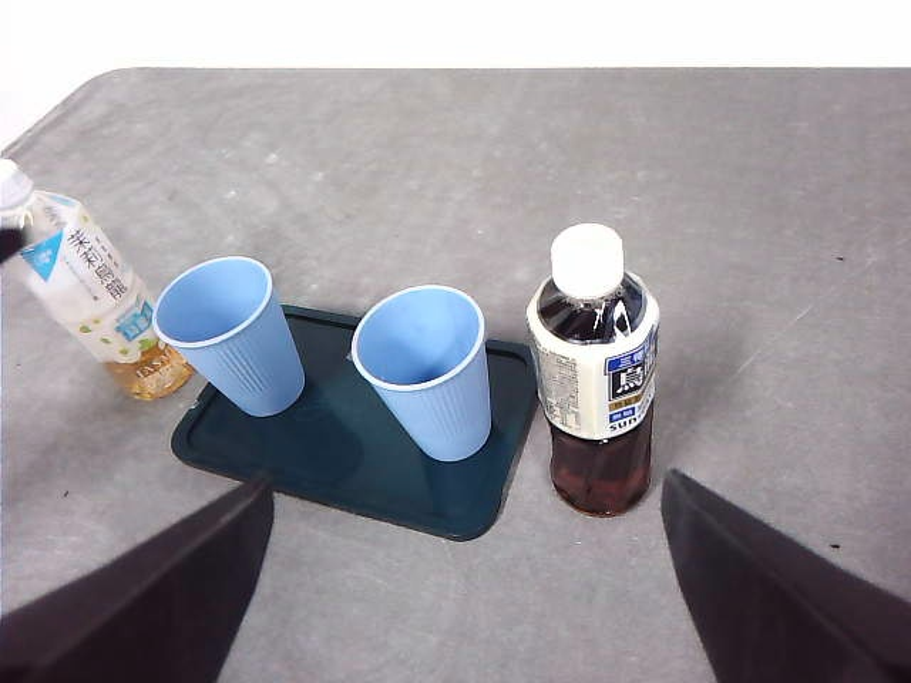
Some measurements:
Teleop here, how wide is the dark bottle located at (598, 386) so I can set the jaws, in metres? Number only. 0.06
